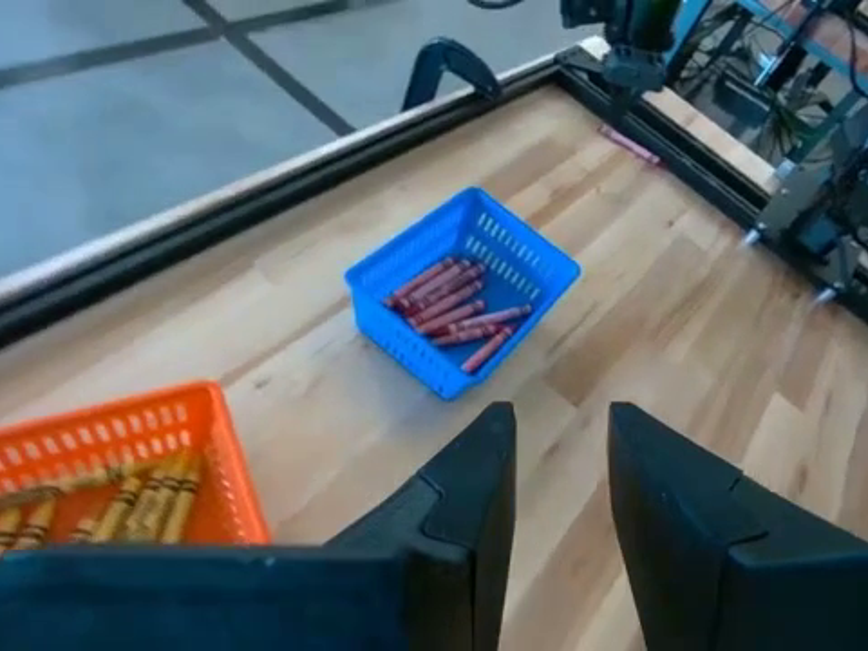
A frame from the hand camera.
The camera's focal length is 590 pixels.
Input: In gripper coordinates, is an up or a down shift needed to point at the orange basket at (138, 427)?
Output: down
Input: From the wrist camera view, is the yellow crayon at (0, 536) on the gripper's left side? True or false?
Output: true
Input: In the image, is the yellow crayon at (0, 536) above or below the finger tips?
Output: below
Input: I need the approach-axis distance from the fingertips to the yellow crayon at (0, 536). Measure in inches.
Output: 5.0
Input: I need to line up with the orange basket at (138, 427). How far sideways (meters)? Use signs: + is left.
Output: +0.204
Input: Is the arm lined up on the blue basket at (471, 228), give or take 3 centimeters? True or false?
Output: false
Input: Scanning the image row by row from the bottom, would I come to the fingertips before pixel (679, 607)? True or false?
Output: false
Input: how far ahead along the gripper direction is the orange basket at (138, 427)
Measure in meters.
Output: 0.167
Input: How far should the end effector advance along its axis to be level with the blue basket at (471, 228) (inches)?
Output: 15.5
